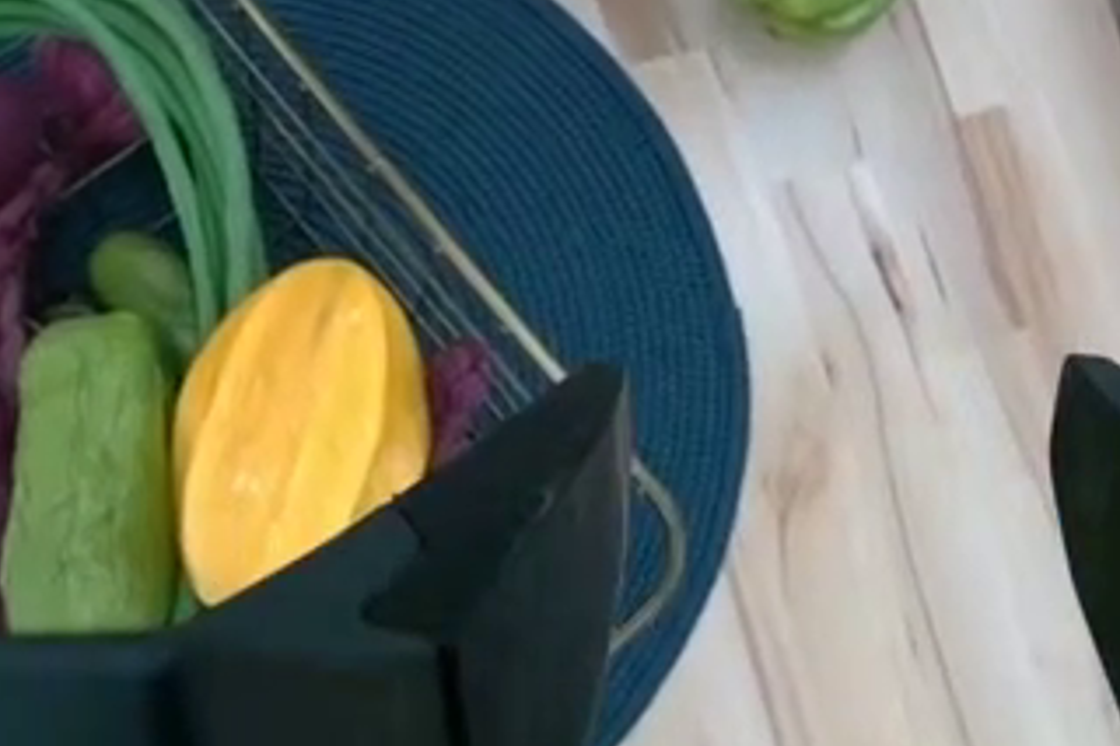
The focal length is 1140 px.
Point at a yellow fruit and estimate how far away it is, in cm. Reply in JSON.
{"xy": [306, 432], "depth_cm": 31.2}
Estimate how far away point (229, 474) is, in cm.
30.3
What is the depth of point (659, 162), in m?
0.455
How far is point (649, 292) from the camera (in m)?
0.445
